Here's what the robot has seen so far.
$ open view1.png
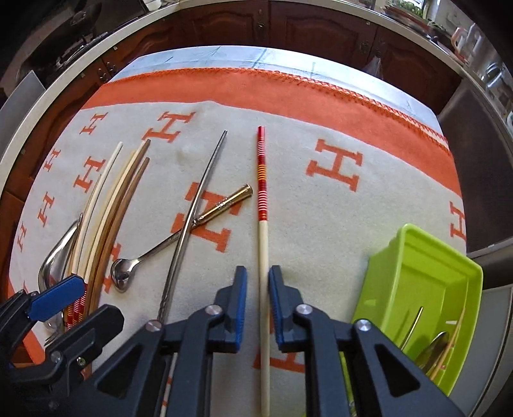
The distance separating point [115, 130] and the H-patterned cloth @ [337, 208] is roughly 10.6 inches.
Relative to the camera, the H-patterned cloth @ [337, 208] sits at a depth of 5.6 inches.
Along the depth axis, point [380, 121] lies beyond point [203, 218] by 1.5 inches.
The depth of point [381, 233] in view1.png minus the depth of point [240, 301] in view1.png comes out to 1.9 inches.
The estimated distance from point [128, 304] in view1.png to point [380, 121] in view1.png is 12.3 inches.
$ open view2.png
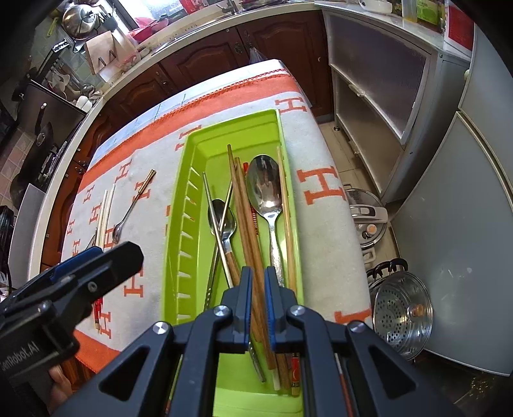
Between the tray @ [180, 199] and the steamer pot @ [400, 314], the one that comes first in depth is the tray.
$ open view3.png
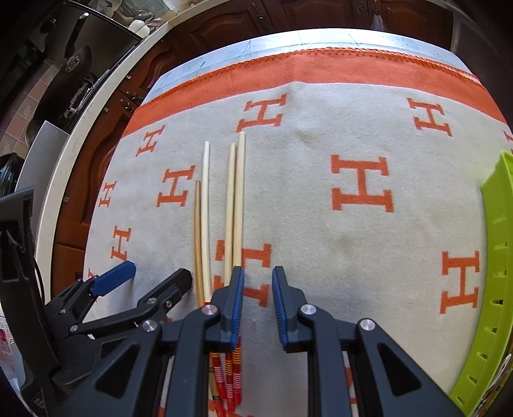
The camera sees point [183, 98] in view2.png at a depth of 15.2 inches.
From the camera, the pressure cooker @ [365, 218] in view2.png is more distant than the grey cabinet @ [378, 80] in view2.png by 9.5 inches.
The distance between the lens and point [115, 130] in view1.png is 7.2 inches.
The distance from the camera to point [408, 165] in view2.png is 17.8 inches.
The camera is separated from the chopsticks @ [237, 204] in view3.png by 6.0 inches.
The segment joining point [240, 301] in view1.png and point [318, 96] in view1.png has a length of 8.8 inches.
